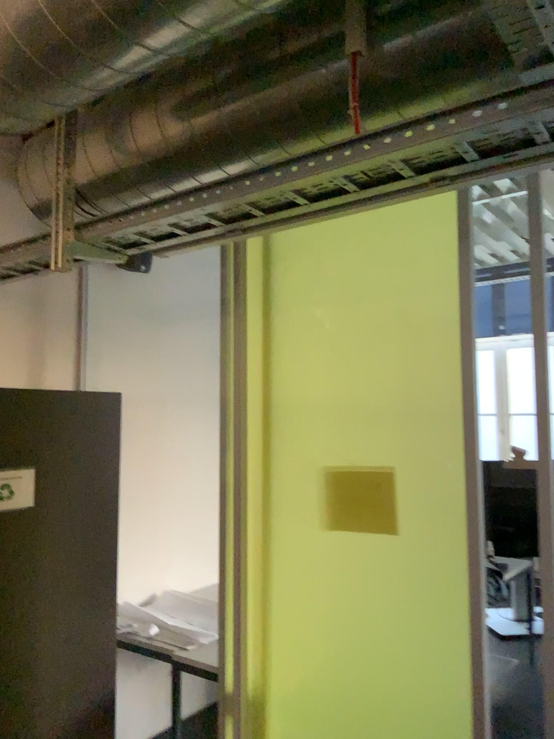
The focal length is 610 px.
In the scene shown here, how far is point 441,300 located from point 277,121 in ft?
2.57

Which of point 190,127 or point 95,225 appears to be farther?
point 95,225

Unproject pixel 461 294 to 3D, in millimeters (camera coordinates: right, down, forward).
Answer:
(596, -215, 1967)

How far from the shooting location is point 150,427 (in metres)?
3.64

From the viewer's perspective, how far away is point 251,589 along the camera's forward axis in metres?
2.38

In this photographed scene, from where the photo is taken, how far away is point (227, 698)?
239 centimetres

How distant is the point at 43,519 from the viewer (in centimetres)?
232

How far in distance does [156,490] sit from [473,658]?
218cm

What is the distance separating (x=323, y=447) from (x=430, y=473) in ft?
1.36

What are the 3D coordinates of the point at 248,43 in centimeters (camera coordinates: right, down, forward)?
(-8, -87, 168)

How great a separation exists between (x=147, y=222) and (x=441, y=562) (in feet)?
4.60

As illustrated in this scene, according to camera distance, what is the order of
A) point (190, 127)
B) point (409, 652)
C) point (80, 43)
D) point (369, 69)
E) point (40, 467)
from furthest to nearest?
point (40, 467), point (409, 652), point (190, 127), point (369, 69), point (80, 43)

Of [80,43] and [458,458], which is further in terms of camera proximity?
[458,458]

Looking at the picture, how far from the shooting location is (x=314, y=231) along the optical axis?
2.32 m

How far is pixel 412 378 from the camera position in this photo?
2.06 m

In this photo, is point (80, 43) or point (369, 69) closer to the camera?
point (80, 43)

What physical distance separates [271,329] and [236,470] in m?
0.58

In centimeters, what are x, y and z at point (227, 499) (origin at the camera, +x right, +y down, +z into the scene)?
(-19, 55, 246)

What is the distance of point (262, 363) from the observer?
2.43 metres

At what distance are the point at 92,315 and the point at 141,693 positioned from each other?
216 cm

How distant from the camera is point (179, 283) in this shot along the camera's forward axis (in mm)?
3734

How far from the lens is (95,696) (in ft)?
8.13

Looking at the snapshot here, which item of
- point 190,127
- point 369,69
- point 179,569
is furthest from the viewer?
point 179,569
